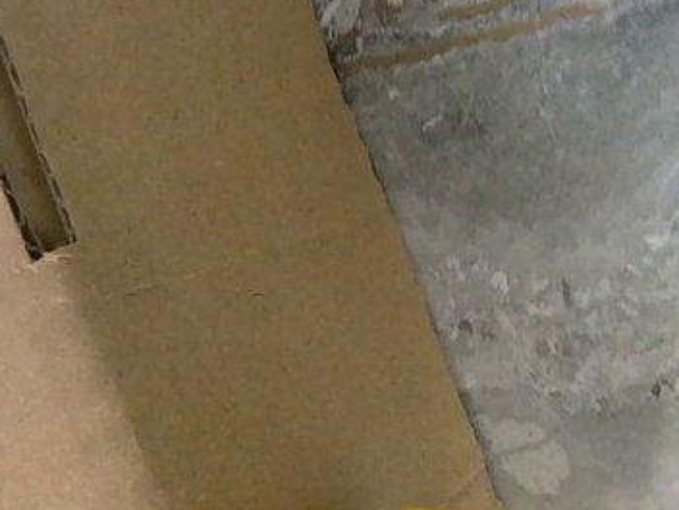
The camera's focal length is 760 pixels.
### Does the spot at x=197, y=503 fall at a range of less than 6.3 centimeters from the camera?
No

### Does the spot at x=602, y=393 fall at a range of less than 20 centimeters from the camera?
Yes

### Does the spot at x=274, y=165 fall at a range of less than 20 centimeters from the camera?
Yes

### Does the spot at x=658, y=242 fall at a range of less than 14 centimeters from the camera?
Yes

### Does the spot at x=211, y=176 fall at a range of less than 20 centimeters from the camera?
Yes

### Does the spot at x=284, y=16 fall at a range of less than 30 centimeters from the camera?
Yes

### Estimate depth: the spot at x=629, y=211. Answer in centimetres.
9.7

